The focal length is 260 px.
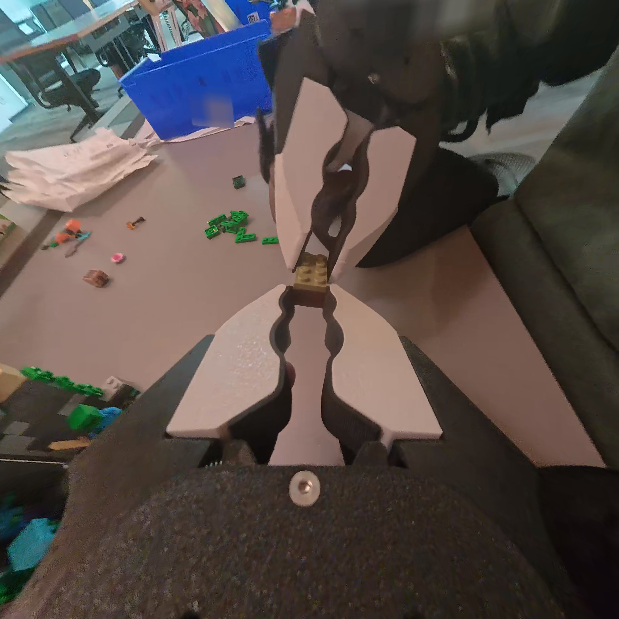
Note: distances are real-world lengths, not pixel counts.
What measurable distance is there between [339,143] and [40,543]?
25.6 cm

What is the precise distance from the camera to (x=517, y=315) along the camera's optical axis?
0.194 metres

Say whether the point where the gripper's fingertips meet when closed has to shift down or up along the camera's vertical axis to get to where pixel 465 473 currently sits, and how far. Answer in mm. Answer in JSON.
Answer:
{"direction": "down", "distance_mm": 44}

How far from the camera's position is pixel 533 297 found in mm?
185

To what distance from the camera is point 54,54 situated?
7.107 ft

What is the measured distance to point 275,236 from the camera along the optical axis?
0.958 feet

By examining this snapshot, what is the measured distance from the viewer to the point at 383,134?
139mm

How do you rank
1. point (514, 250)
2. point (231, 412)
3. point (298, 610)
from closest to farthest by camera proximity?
point (298, 610)
point (231, 412)
point (514, 250)

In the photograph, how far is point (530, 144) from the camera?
1326 mm

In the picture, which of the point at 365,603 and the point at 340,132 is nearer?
the point at 365,603

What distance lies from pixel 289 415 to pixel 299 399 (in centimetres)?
11.8

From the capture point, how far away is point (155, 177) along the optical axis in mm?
446

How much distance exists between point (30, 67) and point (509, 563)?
154.75 inches

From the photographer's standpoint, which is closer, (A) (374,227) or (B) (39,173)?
(A) (374,227)

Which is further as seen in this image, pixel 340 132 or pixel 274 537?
pixel 340 132

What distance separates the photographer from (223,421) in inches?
2.53

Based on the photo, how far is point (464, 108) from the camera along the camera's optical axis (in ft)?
0.833

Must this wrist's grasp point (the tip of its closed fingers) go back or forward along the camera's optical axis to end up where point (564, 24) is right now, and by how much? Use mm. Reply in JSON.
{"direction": "forward", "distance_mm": 63}

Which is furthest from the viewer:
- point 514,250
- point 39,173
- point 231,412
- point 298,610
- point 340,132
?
point 39,173

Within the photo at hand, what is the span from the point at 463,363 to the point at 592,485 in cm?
8.0

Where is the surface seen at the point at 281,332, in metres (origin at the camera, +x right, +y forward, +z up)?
(-0.011, 0.103, -0.009)

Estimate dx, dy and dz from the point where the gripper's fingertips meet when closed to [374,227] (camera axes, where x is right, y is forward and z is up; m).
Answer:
(0.036, -0.005, 0.034)

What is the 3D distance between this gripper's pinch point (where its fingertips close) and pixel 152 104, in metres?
0.586

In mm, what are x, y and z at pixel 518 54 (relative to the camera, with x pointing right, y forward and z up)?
(186, 230, 226)

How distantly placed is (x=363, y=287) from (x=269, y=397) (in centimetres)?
18.2

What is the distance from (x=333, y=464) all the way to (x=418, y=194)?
251 millimetres

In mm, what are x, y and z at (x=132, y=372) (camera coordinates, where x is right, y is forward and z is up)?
(-159, 234, -57)
